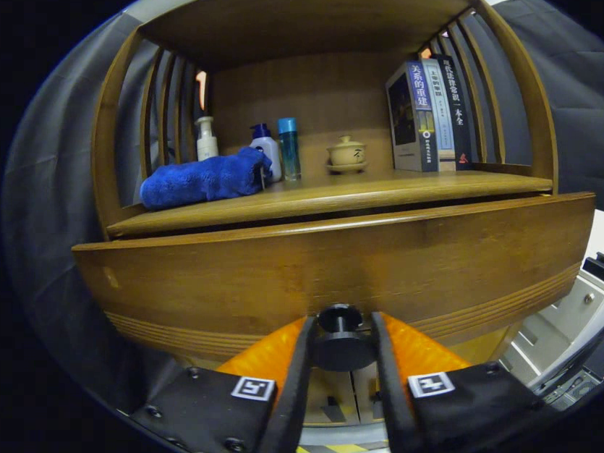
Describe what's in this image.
A two-fingered gripper with orange pads faces a wooden shelf holding a blue towel, some bottles, a small lidded cup and a few upright books.
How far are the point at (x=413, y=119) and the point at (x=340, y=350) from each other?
400 millimetres
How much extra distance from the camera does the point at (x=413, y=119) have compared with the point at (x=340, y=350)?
214 millimetres
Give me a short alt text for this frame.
Gripper facing a wooden shelf of household items
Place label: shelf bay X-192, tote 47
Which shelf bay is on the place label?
The label gives shelf bay X-192.
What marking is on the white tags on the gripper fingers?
Black square marker patterns
